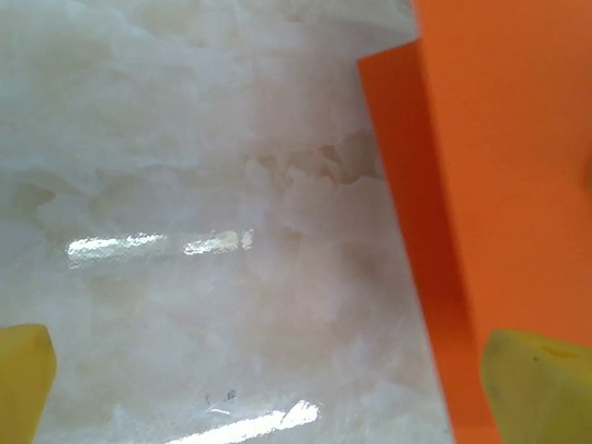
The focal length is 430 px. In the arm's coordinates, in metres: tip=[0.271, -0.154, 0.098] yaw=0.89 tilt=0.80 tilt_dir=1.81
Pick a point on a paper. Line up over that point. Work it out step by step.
Paper: pixel (502, 133)
Where the gripper would land: (150, 307)
Gap right in the image ≈ 0.081 m
Gap up in the image ≈ 0.059 m
Image right, in the arm's axes = (cos(yaw), sin(yaw)) = (cos(0.89), sin(0.89)) = (0.629, 0.777)
Image up, in the arm's axes = (-sin(yaw), cos(yaw)) = (-0.777, 0.629)
Move = gap right × image right + gap up × image up = 0.081 × (0.629, 0.777) + 0.059 × (-0.777, 0.629) = (0.005, 0.100) m
New position = tip + move = (0.271, -0.154) + (0.005, 0.100) = (0.276, -0.054) m
Distance to move = √(0.005² + 0.100²) = 0.100 m
Lined up already (within 0.02 m)? 0.100 ≥ 0.02, so no
